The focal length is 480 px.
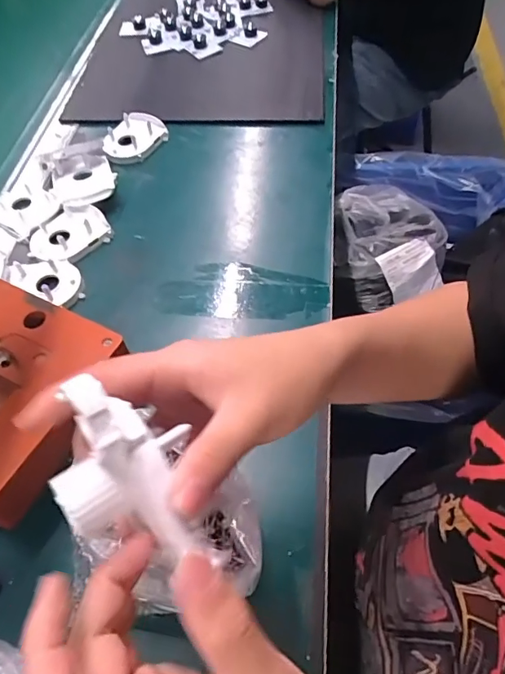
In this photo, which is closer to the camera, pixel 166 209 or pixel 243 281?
pixel 243 281

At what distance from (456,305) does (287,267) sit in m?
0.199

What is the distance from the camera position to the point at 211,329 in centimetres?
45.4

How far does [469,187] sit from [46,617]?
79.9cm

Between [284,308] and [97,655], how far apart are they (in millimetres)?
333

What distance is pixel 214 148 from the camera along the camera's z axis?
606mm

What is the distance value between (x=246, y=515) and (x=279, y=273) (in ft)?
0.881

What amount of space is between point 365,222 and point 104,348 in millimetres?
382

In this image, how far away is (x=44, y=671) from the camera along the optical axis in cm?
15.2

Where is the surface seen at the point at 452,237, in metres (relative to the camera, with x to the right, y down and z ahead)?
(0.372, -0.184, 0.884)

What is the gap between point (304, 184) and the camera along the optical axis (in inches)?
22.08

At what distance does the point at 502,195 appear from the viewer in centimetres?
75.4

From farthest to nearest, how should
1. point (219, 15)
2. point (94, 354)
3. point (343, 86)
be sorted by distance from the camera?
1. point (343, 86)
2. point (219, 15)
3. point (94, 354)

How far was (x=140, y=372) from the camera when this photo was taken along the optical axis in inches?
8.36

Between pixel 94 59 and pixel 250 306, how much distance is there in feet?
1.793

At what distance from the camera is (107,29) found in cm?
75.5

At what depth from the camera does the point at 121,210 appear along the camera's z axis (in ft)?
1.787

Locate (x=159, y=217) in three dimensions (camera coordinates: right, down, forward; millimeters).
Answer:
(-105, -135, 540)

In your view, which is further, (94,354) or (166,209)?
(166,209)

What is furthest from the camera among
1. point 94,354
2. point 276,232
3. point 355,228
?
point 355,228

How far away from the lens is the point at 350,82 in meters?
0.972

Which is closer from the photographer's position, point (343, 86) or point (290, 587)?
point (290, 587)

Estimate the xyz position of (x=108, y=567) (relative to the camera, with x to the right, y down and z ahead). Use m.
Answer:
(-0.058, 0.092, 0.191)
